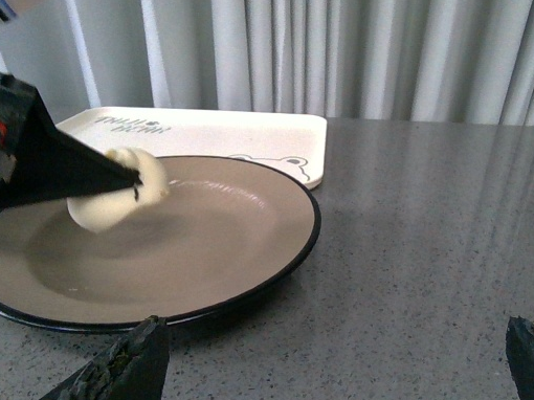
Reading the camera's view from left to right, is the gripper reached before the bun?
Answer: No
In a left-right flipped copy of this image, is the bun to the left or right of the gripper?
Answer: Right
